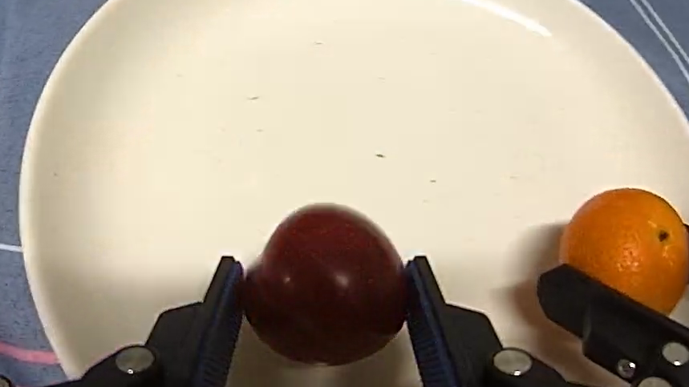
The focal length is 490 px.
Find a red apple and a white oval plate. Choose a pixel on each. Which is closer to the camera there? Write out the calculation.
Red apple: at (322, 293), depth ~ 10.1 cm
White oval plate: at (403, 76), depth ~ 20.3 cm
Comparison: 10.1 < 20.3
Closer: red apple
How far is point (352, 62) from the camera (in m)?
0.203
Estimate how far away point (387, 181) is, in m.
0.173
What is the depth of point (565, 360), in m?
0.137
